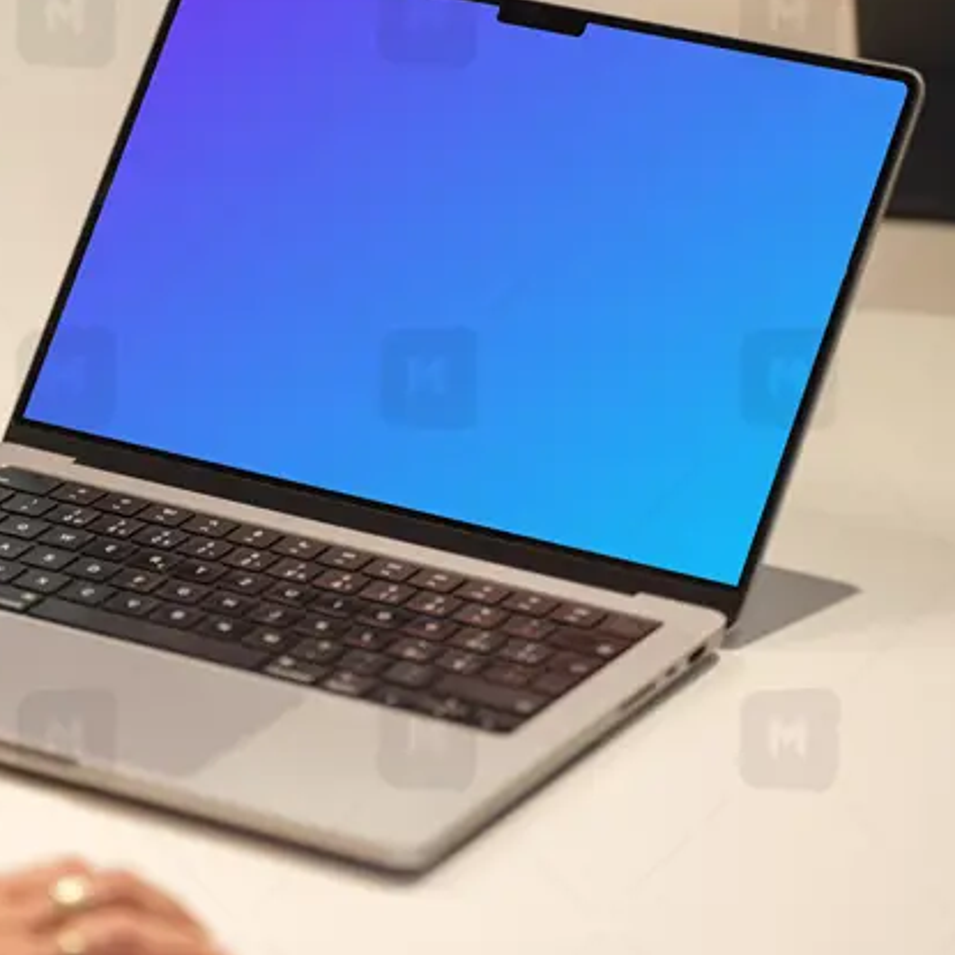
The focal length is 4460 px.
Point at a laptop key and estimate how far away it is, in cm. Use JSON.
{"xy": [146, 633], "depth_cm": 157.4}
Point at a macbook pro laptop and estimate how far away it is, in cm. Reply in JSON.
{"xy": [385, 406], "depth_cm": 166.2}
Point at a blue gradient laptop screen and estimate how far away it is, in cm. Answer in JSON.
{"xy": [472, 263], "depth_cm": 167.5}
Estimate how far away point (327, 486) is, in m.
1.66
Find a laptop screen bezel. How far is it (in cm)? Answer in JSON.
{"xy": [417, 521], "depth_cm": 163.9}
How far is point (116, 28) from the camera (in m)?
2.09
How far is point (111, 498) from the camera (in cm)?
166.1
